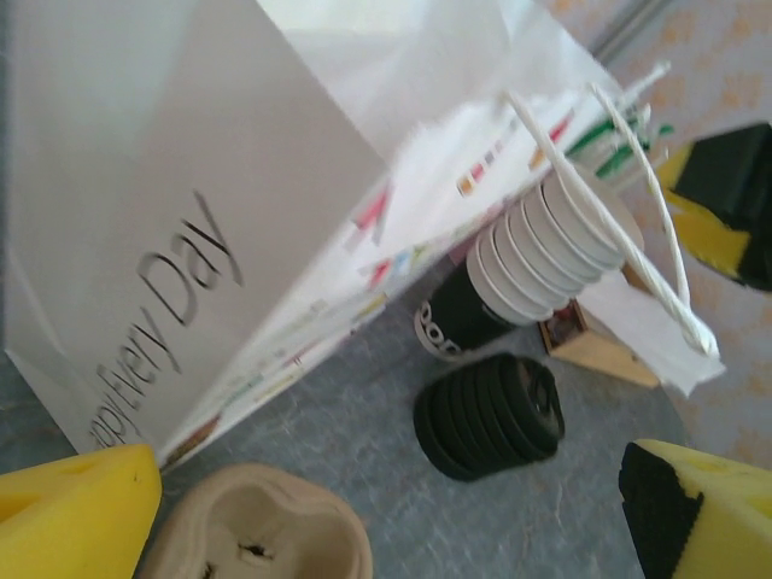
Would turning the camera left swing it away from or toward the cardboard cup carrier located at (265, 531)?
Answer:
toward
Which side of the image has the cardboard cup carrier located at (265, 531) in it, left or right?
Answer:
left
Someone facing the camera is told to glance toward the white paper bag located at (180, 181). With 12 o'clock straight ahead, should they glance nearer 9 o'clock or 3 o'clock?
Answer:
3 o'clock
